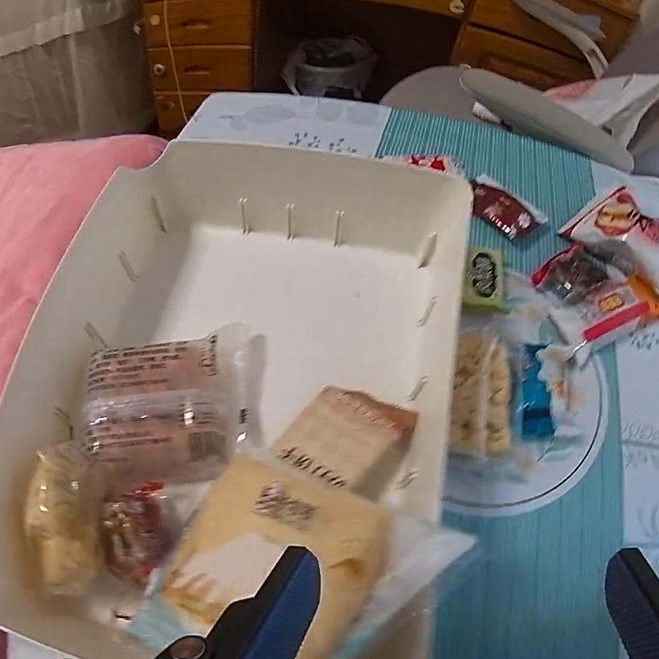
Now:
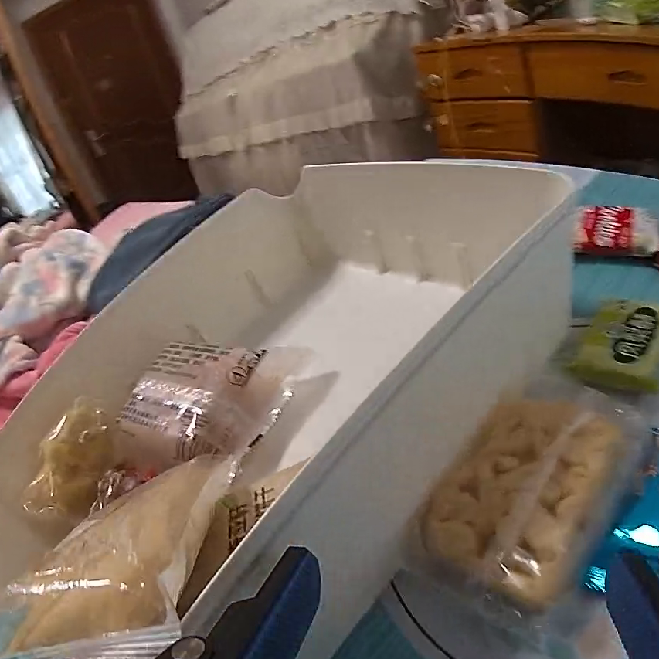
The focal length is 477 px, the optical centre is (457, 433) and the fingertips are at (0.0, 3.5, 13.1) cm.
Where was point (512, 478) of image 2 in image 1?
[465, 389]
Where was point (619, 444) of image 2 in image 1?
[510, 356]
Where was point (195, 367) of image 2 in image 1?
[157, 371]
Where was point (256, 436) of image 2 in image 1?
[240, 412]
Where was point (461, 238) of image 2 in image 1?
[343, 208]
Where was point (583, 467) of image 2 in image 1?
[500, 373]
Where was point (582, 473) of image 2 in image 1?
[500, 376]
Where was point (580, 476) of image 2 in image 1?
[500, 378]
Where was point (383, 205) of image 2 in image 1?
[264, 180]
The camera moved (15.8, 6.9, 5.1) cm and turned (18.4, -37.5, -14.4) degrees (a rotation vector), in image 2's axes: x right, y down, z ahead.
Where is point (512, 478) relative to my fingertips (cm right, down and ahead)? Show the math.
Same point in image 1: (465, 389)
Lens distortion: small
Without the rotation = (465, 389) rotated by (-18.4, 37.5, 14.4) degrees = (833, 613)
Parallax in x = 833 - 512 = 321 px
Pixels from centre = 833 - 457 = 376 px
Depth = (focal length × move right - pixels from centre × move ahead) / parallax = (477 × 15.8 - 376 × 5.1) / 321 = (7536.6 - 1917.6) / 321 = 5619 / 321 = 17.5 cm
Right of the camera = (x - centre x) × depth / focal length = (512 - 457) × 17.5 / 477 = 2.0 cm
Down from the camera = (y - centre y) × depth / focal length = (478 - 433) × 17.5 / 477 = 1.7 cm
From the fingertips = (right, down, depth) - fingertips = (2.0, 1.7, 17.5) - (0.0, 3.5, 13.1) = (2.0, -1.8, 4.4) cm
Between the fingers? no
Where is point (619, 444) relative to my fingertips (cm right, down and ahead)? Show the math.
Same point in image 1: (510, 356)
Lens distortion: small
Without the rotation = (510, 356) rotated by (-18.4, 37.5, 14.4) degrees = (920, 590)
Parallax in x = 920 - 619 = 301 px
Pixels from centre = 920 - 457 = 463 px
Depth = (focal length × move right - pixels from centre × move ahead) / parallax = (477 × 15.8 - 463 × 5.1) / 301 = (7536.6 - 2361.3) / 301 = 5175.3 / 301 = 17.2 cm
Right of the camera ≈ 6.1 cm
Down from the camera ≈ 0.4 cm
From the fingertips = (right, down, depth) - fingertips = (6.1, 0.4, 17.2) - (0.0, 3.5, 13.1) = (6.1, -3.1, 4.1) cm
Between the fingers? no
